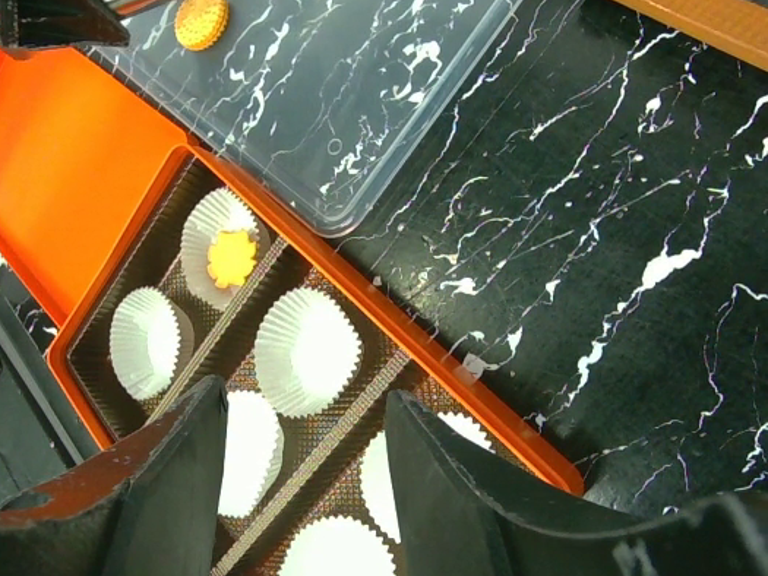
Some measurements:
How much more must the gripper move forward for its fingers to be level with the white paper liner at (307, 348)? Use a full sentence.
The white paper liner at (307, 348) lies ahead of the gripper tips, along the gripper axis, by 13.0 centimetres.
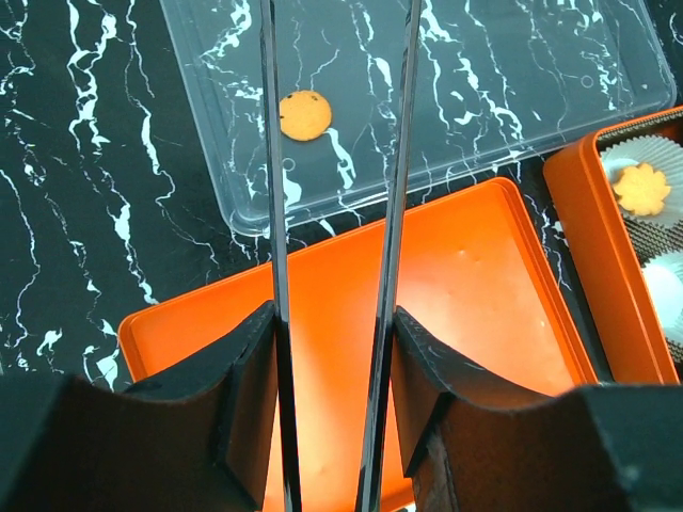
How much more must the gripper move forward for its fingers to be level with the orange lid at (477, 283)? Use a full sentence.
The orange lid at (477, 283) lies ahead of the gripper tips, along the gripper axis, by 11.8 centimetres.
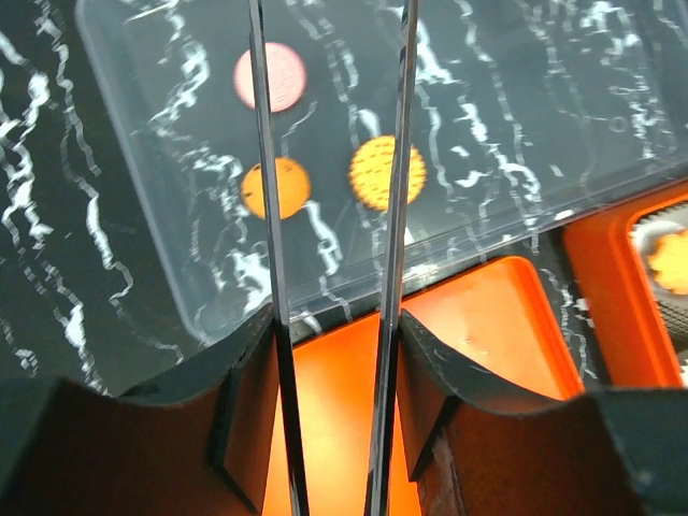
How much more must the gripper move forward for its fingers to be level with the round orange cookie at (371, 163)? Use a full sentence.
The round orange cookie at (371, 163) lies ahead of the gripper tips, along the gripper axis, by 14.1 centimetres.
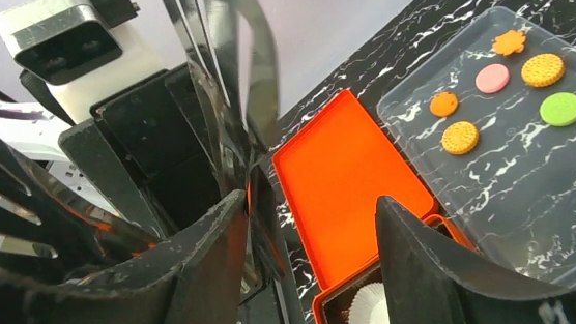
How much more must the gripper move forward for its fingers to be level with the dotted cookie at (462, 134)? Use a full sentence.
The dotted cookie at (462, 134) lies ahead of the gripper tips, along the gripper axis, by 27.9 centimetres.
